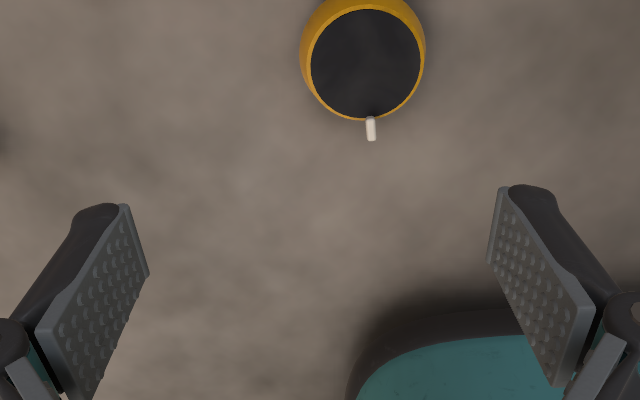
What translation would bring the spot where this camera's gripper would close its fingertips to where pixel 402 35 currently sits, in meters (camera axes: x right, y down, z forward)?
(0.049, -0.103, 0.149)

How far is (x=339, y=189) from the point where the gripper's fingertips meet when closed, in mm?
238

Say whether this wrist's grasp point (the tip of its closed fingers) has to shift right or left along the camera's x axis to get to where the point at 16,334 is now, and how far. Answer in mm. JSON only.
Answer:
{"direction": "left", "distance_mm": 55}

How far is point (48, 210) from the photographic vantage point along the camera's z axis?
37.9 centimetres

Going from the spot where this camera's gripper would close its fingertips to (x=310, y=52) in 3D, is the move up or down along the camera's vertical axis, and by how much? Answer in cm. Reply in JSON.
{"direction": "up", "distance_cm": 9.5}

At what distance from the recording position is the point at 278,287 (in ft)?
1.398

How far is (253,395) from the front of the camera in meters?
0.507

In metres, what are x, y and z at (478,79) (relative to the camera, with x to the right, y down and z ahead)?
(0.105, -0.080, 0.327)

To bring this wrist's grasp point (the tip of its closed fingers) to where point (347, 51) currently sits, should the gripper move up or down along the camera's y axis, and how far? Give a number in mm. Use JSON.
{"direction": "up", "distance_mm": 95}

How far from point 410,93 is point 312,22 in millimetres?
73

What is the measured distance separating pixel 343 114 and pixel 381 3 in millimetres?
68

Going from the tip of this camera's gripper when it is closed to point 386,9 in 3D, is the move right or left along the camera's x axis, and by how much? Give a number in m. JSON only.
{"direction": "right", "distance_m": 0.039}

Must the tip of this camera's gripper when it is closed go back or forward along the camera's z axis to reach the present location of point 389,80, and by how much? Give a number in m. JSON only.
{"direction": "forward", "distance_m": 0.164}

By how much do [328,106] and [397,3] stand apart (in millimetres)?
72

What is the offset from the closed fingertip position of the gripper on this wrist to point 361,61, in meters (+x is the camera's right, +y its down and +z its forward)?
(0.026, -0.090, 0.157)

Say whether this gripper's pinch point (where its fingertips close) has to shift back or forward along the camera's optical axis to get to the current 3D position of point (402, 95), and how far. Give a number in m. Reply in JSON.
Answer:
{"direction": "forward", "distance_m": 0.169}

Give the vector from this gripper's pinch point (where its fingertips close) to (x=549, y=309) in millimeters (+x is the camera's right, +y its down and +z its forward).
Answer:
(49, 14, -34)

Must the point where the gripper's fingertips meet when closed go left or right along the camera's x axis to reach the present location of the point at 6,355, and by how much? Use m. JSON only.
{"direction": "left", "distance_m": 0.054}

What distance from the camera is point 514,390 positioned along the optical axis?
34.2cm

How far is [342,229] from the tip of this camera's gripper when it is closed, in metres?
0.258
